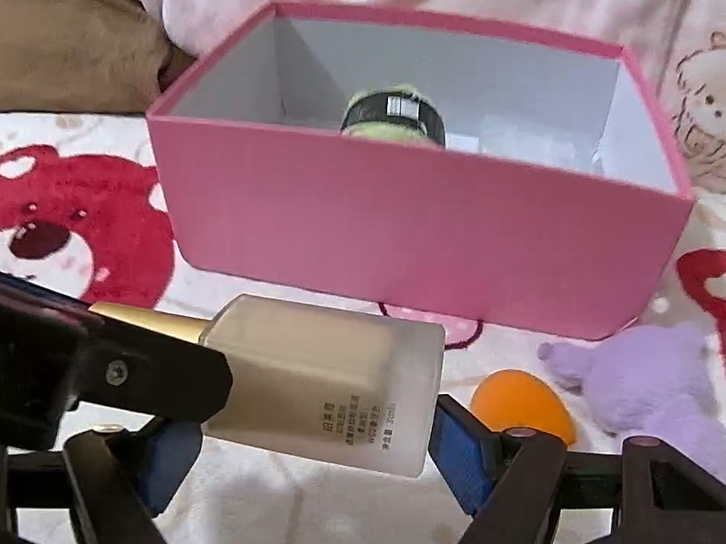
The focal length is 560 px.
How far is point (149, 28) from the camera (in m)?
0.467
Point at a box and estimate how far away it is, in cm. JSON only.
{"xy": [395, 225], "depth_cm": 28.1}
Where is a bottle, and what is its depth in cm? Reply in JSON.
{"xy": [342, 384], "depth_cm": 12.8}
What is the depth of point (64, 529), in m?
0.208
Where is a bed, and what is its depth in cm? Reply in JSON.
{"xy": [319, 505], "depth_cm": 23.2}
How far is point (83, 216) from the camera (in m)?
0.387
